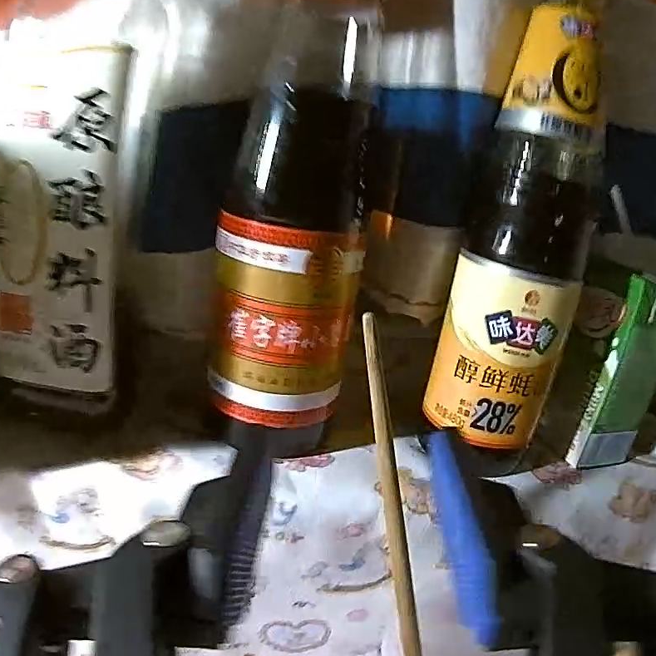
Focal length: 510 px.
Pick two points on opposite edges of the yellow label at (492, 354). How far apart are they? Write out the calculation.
Real size ≈ 5.5 cm
Edge pixels: (439, 340), (554, 371)
Size in the image = √((554 − 439)² + (371 − 340)²) = 119 px
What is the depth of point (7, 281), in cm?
17.3
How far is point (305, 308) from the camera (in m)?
0.198
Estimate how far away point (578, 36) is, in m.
0.177
